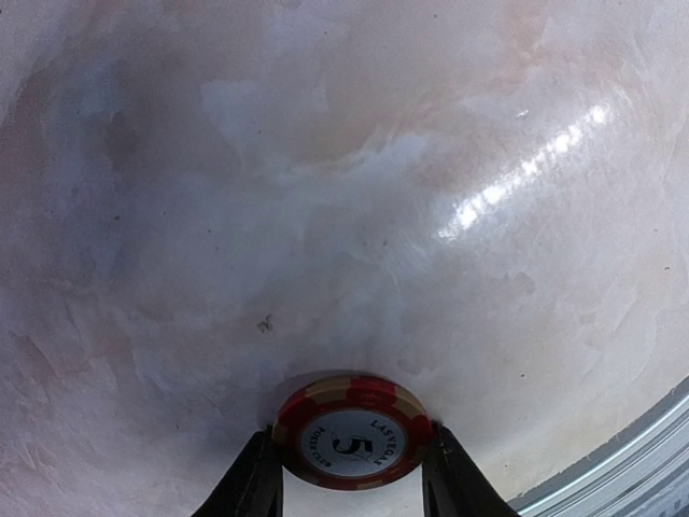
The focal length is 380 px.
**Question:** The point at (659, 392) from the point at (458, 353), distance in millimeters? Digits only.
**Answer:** 85

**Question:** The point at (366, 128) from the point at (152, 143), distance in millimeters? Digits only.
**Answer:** 43

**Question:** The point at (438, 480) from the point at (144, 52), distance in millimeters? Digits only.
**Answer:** 112

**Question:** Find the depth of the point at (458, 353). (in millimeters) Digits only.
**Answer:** 84

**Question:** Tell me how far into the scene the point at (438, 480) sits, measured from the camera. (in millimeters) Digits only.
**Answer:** 76

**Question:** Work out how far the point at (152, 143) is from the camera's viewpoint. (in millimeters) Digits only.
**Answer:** 67

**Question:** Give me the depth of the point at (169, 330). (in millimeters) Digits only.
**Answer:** 82

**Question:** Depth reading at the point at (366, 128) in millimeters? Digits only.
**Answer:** 67

